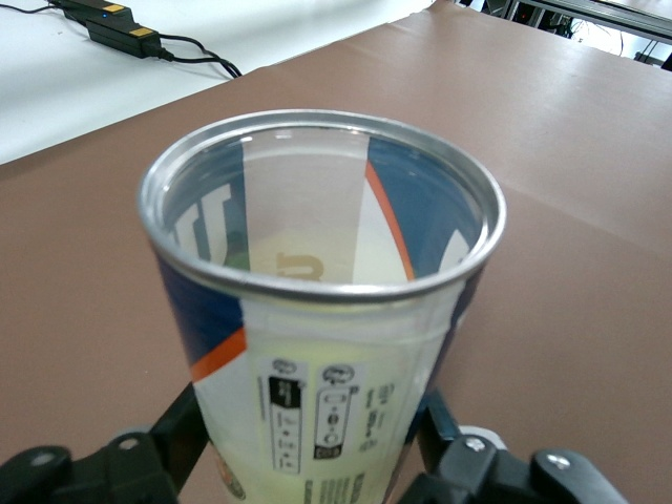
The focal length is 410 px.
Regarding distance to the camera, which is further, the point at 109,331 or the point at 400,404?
the point at 109,331

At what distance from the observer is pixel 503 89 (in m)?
0.72

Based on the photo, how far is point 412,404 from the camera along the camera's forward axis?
11.1 centimetres

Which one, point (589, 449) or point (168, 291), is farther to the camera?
point (589, 449)

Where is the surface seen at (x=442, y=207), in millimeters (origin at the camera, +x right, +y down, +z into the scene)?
(35, -17, 138)

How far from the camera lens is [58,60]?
0.58m

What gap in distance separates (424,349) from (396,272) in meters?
0.07

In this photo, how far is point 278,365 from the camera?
8.9 centimetres

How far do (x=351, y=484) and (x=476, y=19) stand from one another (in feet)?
3.91

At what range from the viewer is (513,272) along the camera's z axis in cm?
38.7

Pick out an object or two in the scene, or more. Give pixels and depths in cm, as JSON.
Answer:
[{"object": "can", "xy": [324, 306], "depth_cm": 7.9}]

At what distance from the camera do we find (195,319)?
9.0 cm

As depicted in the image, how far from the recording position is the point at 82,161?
16.39 inches

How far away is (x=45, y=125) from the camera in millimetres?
464

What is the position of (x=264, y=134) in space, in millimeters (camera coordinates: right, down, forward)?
(-26, -41, 139)

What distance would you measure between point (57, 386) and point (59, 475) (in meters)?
0.19

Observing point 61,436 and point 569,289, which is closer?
point 61,436

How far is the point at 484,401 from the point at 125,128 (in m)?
0.47
